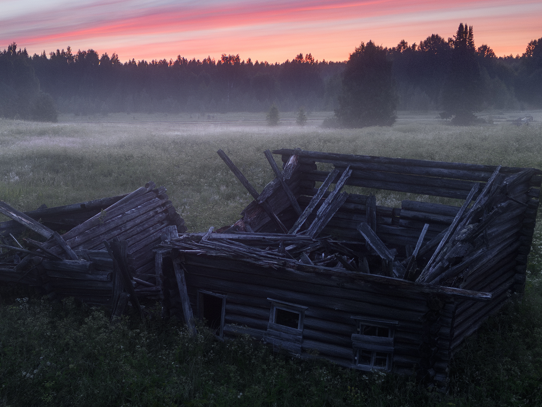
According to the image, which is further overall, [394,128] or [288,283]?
[394,128]

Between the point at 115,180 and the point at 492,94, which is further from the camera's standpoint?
the point at 492,94

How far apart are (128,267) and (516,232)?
8.13 m

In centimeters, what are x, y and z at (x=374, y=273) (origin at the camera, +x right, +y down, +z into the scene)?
(197, 143, 1214)

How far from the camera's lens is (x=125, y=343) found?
1014 centimetres

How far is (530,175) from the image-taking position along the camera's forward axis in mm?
12973

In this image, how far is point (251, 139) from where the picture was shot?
40.5 meters

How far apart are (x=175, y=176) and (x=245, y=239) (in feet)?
52.7

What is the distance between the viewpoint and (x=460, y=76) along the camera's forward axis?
67.9 metres

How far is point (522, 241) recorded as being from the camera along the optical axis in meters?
13.4

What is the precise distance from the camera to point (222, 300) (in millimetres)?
11086

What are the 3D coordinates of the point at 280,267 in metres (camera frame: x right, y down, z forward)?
(0.10, 1.10, 9.94)

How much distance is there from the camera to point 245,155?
3239 cm

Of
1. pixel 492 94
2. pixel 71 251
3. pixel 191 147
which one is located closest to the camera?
pixel 71 251

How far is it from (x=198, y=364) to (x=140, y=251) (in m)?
4.49

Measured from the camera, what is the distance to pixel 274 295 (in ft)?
34.4

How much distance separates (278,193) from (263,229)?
3.55ft

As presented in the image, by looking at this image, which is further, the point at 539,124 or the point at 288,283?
the point at 539,124

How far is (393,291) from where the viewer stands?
960cm

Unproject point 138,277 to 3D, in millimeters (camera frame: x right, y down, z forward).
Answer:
(-2960, 1654, 12266)

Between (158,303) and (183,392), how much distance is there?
11.7 feet

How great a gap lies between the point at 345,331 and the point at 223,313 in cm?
231

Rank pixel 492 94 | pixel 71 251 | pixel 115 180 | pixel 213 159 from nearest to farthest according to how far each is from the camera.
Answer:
pixel 71 251 → pixel 115 180 → pixel 213 159 → pixel 492 94
